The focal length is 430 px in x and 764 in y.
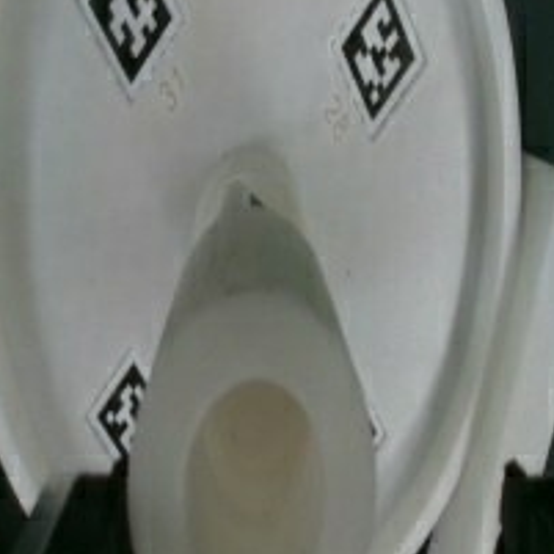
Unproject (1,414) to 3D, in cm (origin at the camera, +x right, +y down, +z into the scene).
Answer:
(-9.5, 2.7, 15.3)

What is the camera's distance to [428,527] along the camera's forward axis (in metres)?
0.176

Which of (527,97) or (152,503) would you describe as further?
(527,97)

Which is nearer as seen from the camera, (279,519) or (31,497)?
(279,519)

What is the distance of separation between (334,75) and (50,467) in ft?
0.436

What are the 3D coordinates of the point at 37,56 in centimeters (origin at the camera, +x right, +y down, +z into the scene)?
(-7.8, -4.0, 14.4)

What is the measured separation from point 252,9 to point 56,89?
0.219 ft

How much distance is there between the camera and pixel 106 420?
0.553 ft

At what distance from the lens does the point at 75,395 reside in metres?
0.165

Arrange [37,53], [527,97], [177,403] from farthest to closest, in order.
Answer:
[527,97] > [37,53] > [177,403]

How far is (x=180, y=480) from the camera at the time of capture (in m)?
0.071

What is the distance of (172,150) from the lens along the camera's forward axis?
153 millimetres

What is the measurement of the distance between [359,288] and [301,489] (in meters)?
0.090

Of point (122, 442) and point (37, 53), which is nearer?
point (37, 53)

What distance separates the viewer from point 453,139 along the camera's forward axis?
16.0 centimetres

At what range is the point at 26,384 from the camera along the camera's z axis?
0.525 feet

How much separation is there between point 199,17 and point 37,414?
101 millimetres

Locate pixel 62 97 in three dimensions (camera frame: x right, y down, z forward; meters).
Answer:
(-0.071, -0.034, 0.147)

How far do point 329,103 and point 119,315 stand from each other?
88 mm

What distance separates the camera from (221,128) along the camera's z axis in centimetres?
15.3

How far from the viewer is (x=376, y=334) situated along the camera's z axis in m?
0.172

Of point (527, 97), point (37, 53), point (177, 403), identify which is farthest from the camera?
point (527, 97)

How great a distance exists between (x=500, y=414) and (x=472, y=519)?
0.090 ft
